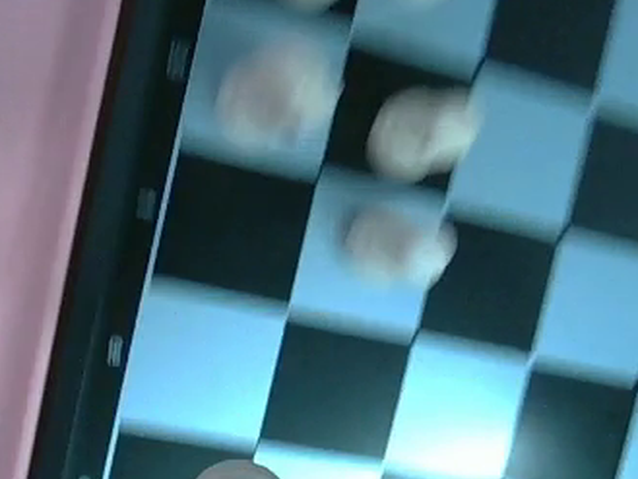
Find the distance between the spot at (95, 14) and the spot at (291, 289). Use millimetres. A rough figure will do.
74 mm
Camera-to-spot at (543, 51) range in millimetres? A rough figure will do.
187 mm
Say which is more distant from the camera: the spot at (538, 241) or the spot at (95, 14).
the spot at (538, 241)
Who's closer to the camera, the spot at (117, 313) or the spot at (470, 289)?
the spot at (117, 313)
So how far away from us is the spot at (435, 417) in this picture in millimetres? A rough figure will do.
184 mm
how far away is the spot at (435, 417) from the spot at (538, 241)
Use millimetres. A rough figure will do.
49 mm
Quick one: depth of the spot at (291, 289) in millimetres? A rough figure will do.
172 mm
